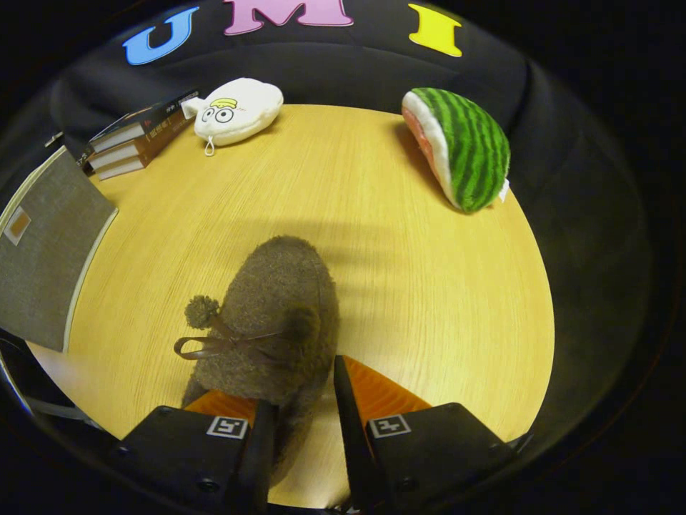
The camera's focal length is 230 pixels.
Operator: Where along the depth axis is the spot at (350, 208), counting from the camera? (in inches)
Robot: ~10.4 inches
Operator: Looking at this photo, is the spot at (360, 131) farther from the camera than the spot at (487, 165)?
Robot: yes
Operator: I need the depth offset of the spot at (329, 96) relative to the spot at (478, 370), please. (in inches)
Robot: ~14.4 inches
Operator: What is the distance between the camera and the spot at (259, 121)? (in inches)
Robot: ~12.3 inches
